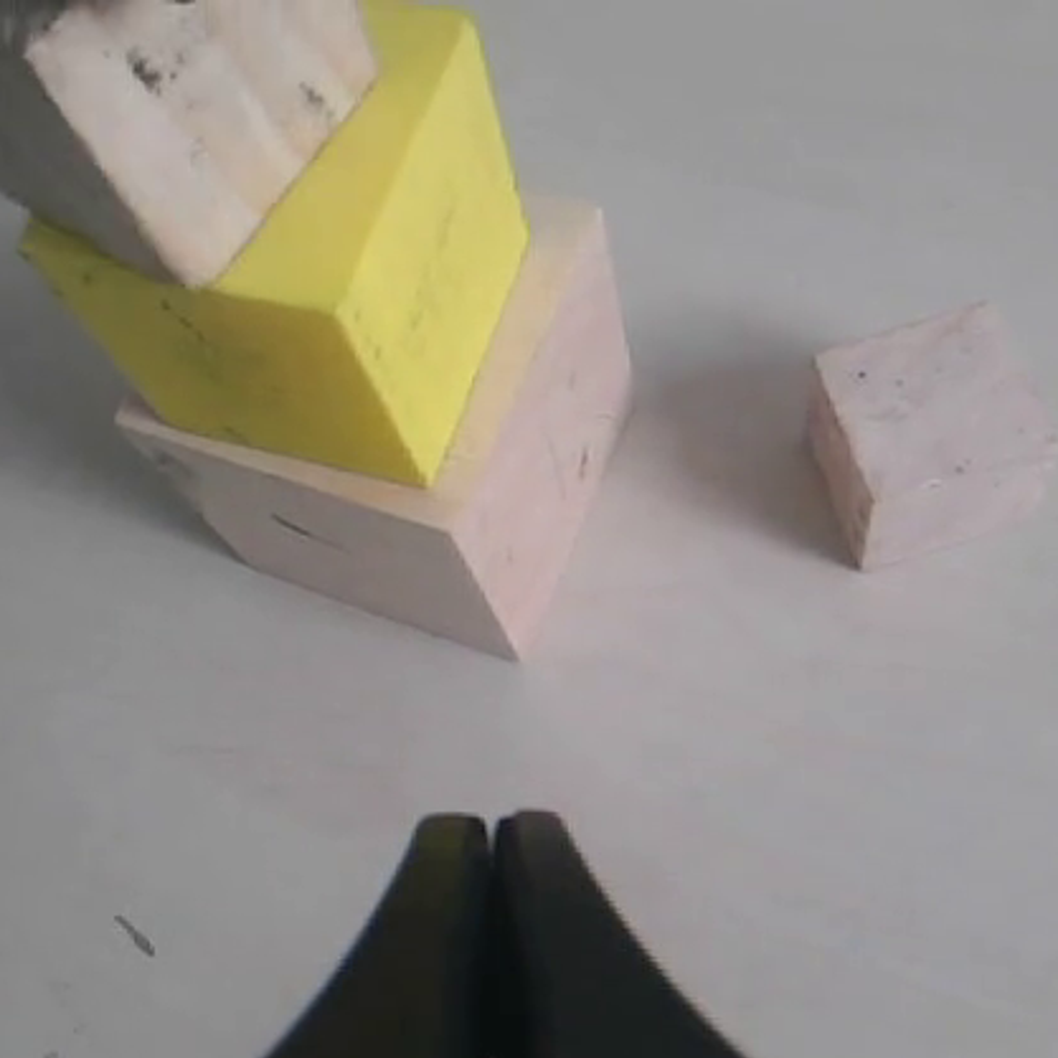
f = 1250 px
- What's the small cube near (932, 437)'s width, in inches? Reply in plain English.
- The breadth of the small cube near (932, 437) is about 1.9in.
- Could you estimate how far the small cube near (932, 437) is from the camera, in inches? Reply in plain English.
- The range from the camera to the small cube near (932, 437) is 10.4in.
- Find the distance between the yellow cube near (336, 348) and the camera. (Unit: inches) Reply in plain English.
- From the viewpoint of this photo, the yellow cube near (336, 348) is 7.8in away.
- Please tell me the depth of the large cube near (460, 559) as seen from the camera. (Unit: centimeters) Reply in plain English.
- Along the camera's viewing axis, the large cube near (460, 559) is 25.0cm out.
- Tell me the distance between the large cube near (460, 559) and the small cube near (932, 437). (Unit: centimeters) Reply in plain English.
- The real-world distance between the large cube near (460, 559) and the small cube near (932, 437) is approximately 10.3cm.
